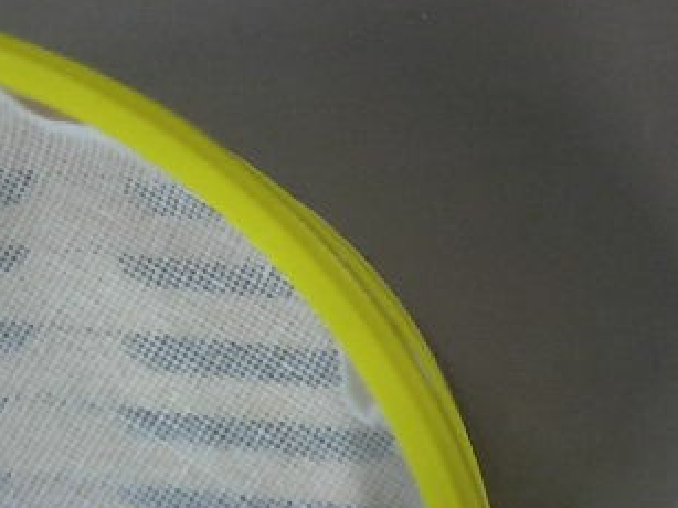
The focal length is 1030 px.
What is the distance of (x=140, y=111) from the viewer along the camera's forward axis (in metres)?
0.153

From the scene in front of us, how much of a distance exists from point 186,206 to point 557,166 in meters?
0.118

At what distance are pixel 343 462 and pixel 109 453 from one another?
43 millimetres

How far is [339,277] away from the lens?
14.8cm

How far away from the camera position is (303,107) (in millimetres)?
274

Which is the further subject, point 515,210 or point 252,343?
point 515,210

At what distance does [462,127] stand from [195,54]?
0.072 meters

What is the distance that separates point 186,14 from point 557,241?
4.46 inches

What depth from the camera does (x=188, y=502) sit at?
185 mm

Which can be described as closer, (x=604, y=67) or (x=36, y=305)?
(x=36, y=305)

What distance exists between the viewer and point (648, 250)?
26.2 cm

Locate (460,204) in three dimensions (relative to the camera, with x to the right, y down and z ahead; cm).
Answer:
(3.2, -1.3, 26.8)

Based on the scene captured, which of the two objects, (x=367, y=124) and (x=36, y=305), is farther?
(x=367, y=124)

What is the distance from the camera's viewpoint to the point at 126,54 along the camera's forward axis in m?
0.280

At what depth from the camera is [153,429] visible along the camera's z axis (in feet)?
0.613

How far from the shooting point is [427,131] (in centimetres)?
27.0

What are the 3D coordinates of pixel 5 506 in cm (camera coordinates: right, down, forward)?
(-6.1, 4.6, 19.0)

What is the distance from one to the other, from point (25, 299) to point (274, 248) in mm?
64

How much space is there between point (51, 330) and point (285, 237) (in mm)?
63

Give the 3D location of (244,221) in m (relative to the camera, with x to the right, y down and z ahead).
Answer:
(-0.013, -0.004, 0.148)

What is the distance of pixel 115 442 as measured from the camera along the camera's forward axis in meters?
0.188
